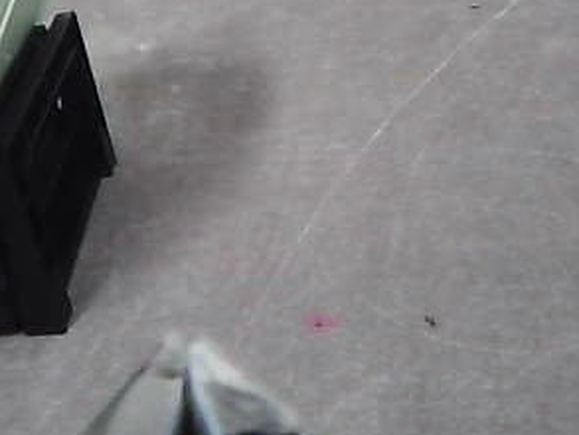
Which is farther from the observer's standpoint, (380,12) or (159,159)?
(380,12)

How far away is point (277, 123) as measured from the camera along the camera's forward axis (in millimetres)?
425

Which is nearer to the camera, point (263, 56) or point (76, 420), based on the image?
point (76, 420)

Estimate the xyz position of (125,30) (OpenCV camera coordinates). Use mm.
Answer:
(-101, -116, 539)

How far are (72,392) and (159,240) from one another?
0.084 m

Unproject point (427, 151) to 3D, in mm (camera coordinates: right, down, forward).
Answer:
(59, -29, 390)

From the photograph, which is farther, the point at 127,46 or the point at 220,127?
the point at 127,46

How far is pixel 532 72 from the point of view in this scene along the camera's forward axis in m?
0.433

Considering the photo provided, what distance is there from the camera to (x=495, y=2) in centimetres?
50.0

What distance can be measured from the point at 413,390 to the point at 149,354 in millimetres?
90

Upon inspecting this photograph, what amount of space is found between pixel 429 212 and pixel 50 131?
15.0 centimetres

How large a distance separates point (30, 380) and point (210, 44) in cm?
26.0

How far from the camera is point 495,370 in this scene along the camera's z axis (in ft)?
0.942

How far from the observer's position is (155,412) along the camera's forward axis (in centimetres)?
10.3

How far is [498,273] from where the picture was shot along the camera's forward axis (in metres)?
0.323

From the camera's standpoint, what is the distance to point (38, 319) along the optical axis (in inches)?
12.55

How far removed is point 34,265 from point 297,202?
0.377 feet

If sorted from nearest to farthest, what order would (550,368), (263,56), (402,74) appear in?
1. (550,368)
2. (402,74)
3. (263,56)

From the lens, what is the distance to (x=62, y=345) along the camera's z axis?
0.317m

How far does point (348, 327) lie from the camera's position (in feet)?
1.013

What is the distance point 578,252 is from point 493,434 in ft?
0.290

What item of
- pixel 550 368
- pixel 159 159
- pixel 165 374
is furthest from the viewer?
pixel 159 159

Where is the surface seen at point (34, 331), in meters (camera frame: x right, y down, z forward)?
(-0.094, 0.042, 0.322)
